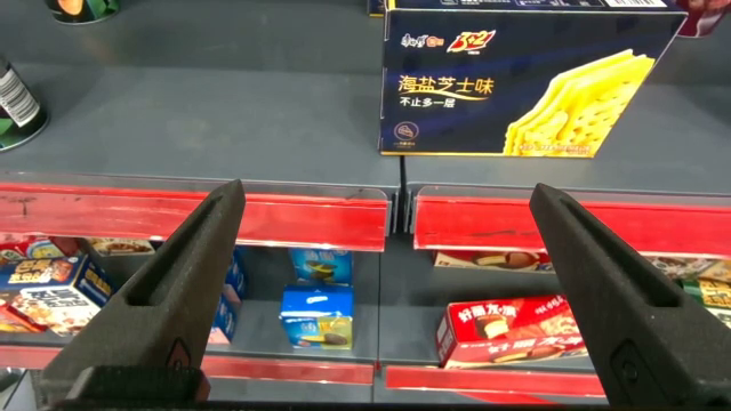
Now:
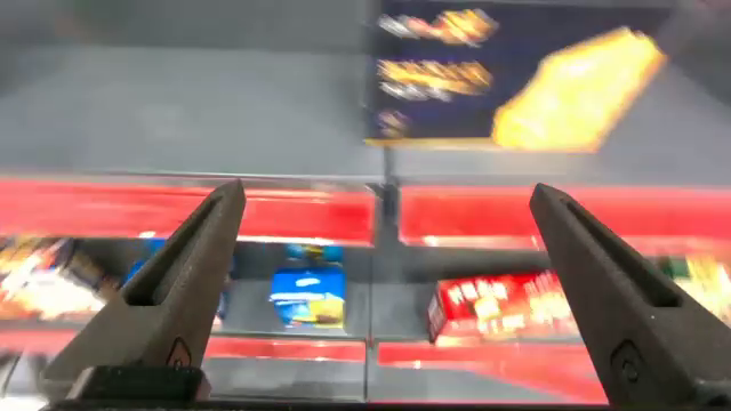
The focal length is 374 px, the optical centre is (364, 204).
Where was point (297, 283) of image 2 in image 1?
[307, 301]
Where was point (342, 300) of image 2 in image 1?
[351, 319]
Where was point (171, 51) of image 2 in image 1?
[200, 71]
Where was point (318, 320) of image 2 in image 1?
[326, 340]
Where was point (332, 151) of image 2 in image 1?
[351, 162]
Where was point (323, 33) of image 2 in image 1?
[342, 57]
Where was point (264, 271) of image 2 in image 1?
[273, 290]
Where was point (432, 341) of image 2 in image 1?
[441, 366]
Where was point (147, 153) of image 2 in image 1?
[176, 161]
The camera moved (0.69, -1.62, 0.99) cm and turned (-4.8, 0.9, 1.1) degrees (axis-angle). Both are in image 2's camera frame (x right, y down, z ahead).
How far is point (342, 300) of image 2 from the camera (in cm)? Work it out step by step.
Match in image 1: (351, 319)
Lens distortion: small
Corrected for the turn = (351, 319) rotated by (4.8, -0.9, -1.1) degrees = (347, 286)
Shift in y = 286 - 300 = -14 px
Pixels from centre = 286 - 204 = 82 px
Depth = (focal length · move down - pixels from centre · move ahead) / shift = (374 · (-1.62) - 82 · 0.99) / (-14) = (-605.88 - 81.18) / (-14) = -687.06 / (-14) = 49.1 cm
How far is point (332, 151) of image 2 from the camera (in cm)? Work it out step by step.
Match in image 1: (351, 162)
Lens distortion: small
Corrected for the turn = (351, 162) rotated by (4.8, -0.9, -1.1) degrees = (344, 130)
Shift in y = 130 - 151 = -21 px
Pixels from centre = 130 - 204 = -74 px
Depth = (focal length · move down - pixels from centre · move ahead) / shift = (374 · (-1.62) - (-74) · 0.99) / (-21) = (-605.88 - (-73.26)) / (-21) = -532.62 / (-21) = 25.4 cm
